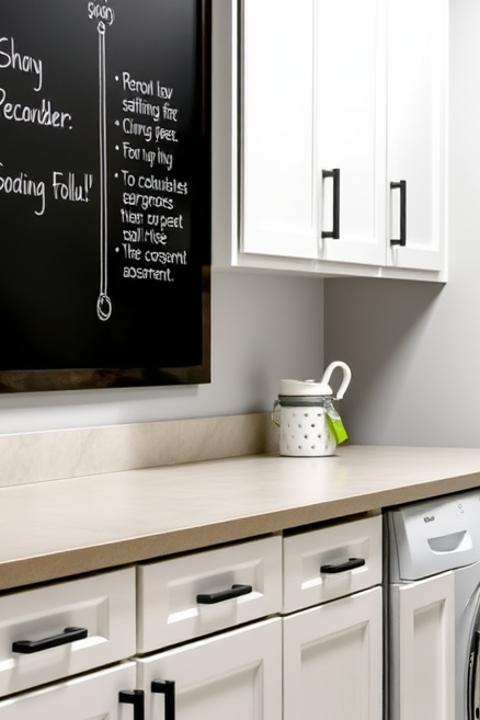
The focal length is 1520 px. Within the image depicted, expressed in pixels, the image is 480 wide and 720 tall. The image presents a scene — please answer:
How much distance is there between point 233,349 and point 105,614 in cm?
173

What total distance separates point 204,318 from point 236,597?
3.56 ft

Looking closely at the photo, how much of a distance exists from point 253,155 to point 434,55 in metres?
1.02

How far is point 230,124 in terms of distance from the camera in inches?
121

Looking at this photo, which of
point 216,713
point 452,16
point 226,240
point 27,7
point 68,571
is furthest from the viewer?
point 452,16

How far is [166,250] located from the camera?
120 inches

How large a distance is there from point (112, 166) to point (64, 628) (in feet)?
4.01

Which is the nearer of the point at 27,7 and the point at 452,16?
the point at 27,7

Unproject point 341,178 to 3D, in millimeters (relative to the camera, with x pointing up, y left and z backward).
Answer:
(415, -231, -3449)

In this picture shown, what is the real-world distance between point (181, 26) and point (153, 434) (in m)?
0.83

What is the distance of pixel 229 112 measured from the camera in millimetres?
3078

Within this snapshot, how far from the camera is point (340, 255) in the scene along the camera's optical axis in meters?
3.43

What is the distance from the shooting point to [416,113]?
3.84 m

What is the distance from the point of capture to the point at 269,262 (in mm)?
3190

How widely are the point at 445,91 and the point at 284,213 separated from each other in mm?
989

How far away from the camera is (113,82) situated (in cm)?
285

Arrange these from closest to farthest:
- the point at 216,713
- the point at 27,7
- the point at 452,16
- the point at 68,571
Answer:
the point at 68,571 < the point at 216,713 < the point at 27,7 < the point at 452,16

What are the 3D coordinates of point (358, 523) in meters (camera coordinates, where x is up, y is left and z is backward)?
(-0.29, -0.21, -2.69)

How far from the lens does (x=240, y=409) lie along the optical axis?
11.9 ft

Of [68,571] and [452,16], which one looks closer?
[68,571]

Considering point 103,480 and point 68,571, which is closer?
point 68,571

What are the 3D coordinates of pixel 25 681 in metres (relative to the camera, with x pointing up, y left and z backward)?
(-0.37, 0.25, -1.75)

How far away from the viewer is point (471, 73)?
4.02m
